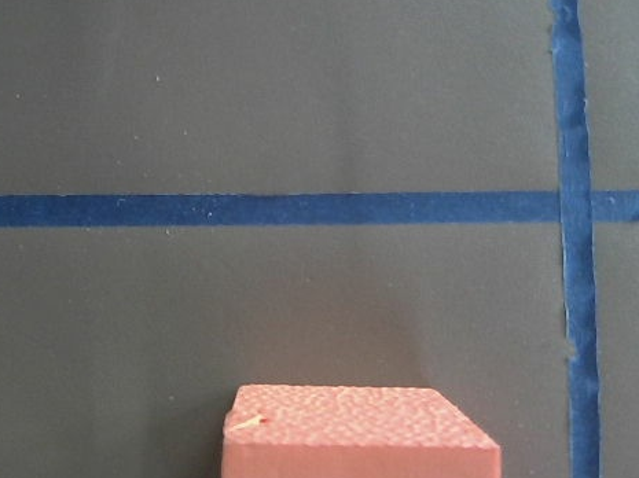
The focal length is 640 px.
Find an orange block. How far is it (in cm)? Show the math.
Location: (333, 469)
Opposite edges: (223, 468), (499, 468)
Apparent span = 499 - 223 = 276 px
Real span ~ 5.7 cm
Depth = focal length * real span / apparent span = 640 * 5.7 / 276 = 13.2 cm
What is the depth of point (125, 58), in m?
0.20
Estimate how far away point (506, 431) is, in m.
0.19
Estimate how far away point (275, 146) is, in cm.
19.7
